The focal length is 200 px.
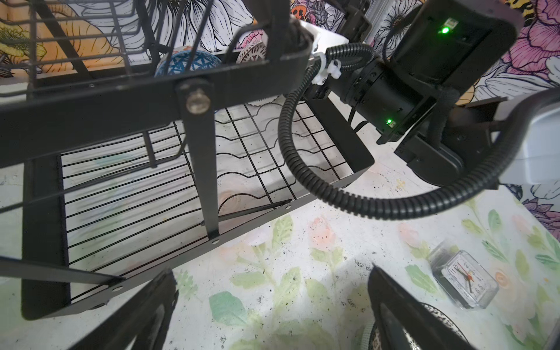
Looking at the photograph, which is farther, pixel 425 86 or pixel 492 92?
pixel 492 92

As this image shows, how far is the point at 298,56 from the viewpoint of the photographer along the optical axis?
8.0 centimetres

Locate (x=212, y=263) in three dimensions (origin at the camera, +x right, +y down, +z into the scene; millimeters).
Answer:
(-81, 118, 261)

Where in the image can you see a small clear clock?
(467, 281)

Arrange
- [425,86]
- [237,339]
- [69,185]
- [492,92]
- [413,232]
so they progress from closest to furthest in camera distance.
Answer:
[425,86] < [237,339] < [69,185] < [413,232] < [492,92]

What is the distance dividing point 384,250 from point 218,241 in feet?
0.858

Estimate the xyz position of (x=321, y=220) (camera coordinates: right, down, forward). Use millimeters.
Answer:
(78, 79, 318)

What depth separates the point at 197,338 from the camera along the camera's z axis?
22.4 centimetres

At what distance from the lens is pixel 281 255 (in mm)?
282

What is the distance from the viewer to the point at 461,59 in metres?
0.152

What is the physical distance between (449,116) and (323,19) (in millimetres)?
516

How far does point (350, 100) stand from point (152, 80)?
0.225 metres

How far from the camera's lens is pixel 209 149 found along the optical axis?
9.2 centimetres

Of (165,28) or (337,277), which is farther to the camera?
(165,28)

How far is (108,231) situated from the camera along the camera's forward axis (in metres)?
0.248

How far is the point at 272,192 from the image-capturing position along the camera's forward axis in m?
0.299

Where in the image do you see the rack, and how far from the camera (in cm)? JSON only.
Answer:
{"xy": [90, 108], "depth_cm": 5.8}

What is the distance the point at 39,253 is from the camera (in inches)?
7.36

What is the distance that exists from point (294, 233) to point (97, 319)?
24.9 centimetres
